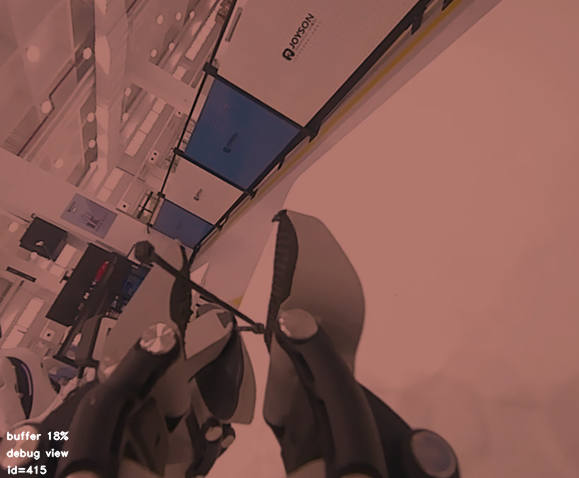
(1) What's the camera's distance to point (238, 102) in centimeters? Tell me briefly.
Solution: I'd say 317.8 cm.
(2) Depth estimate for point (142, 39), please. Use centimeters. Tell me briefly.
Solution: Approximately 624.8 cm.
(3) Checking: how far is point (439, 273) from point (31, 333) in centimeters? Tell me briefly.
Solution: Estimated: 686.5 cm.
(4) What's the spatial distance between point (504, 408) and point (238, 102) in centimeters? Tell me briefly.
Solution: Just about 327.9 cm.
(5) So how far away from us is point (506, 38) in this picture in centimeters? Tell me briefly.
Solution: Its depth is about 35.2 cm.
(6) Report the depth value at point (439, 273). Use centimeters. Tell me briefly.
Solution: That's 27.7 cm.
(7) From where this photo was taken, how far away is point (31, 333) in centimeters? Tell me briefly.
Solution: It's roughly 540.9 cm from the lens.
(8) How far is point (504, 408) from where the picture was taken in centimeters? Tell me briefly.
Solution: 19.3 cm from the camera.
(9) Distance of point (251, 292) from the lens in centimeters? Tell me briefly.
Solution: Point (251, 292) sits about 62.2 cm away.
